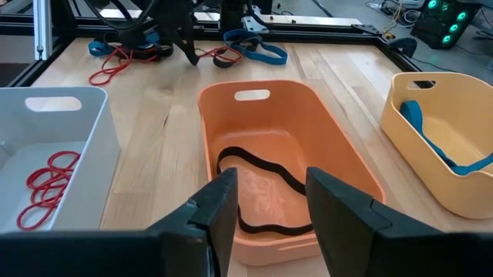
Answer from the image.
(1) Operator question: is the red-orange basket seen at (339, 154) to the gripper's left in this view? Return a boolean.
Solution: False
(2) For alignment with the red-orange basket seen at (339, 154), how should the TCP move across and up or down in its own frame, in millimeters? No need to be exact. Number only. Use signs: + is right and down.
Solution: (86, 52)
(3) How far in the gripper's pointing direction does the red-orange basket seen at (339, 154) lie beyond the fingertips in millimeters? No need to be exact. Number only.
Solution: 142
